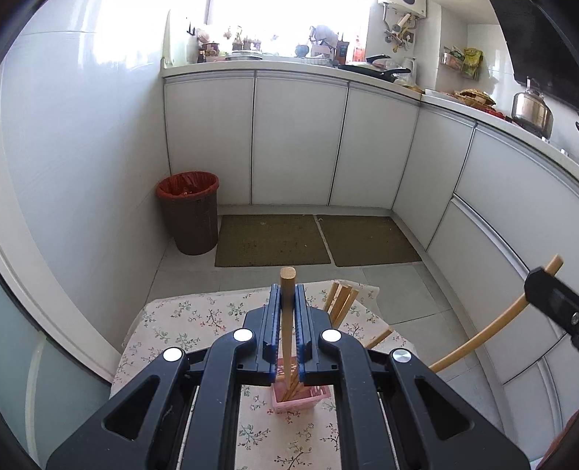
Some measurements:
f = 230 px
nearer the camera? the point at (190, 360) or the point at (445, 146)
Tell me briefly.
The nearer one is the point at (190, 360).

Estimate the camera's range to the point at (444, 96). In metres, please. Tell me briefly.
About 0.850 metres.

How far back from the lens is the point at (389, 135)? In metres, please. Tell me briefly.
The camera is 0.968 metres from the point at (389, 135).

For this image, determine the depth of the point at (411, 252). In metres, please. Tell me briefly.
Close to 1.077 metres.

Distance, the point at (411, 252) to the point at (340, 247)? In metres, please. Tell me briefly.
roughly 0.402 metres

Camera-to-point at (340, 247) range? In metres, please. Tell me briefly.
Its depth is about 1.066 metres.

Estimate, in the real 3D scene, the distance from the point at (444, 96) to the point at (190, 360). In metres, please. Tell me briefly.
1.439 metres or so.

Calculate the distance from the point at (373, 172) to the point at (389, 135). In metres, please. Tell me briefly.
About 0.216 metres, straight-line.

